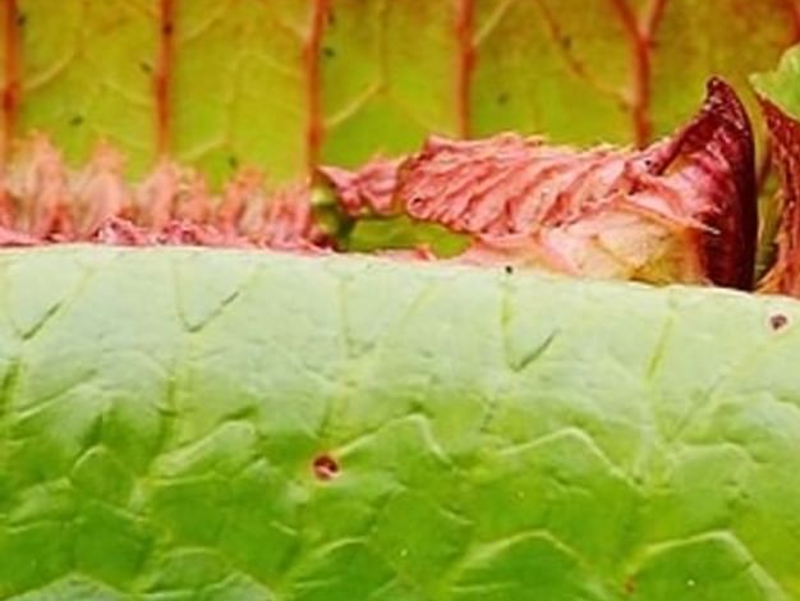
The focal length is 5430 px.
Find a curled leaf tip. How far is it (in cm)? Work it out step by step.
Pixel: (571, 202)
Opposite edges: (332, 202), (754, 198)
Span in pixels = √((754 - 332)² + (202 - 198)²) = 422 px
True span ≈ 11.0 cm
Distance = focal length · true span / span in pixels = 5430 · 11.0 / 422 = 141.5 cm
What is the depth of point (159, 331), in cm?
128.9
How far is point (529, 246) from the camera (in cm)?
137.9
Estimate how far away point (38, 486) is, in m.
1.272
